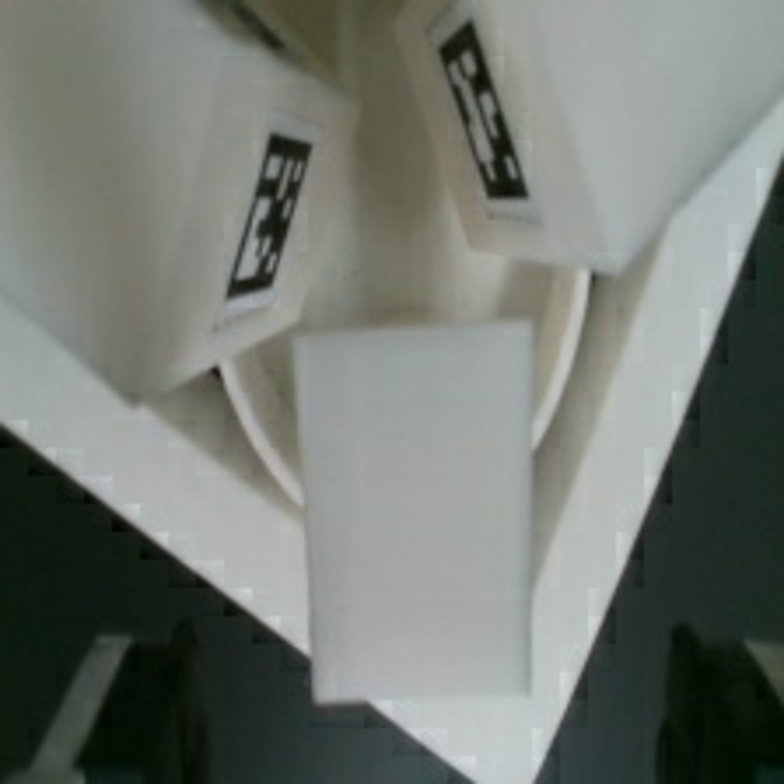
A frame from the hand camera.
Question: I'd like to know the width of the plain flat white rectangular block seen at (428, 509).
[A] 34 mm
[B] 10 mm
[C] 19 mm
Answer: [A] 34 mm

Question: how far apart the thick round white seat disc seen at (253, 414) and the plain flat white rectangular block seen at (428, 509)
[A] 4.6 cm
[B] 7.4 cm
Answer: [B] 7.4 cm

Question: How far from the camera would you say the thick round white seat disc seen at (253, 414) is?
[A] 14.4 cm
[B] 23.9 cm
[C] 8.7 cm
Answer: [A] 14.4 cm

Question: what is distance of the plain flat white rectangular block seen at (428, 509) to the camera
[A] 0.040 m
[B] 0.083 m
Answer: [B] 0.083 m

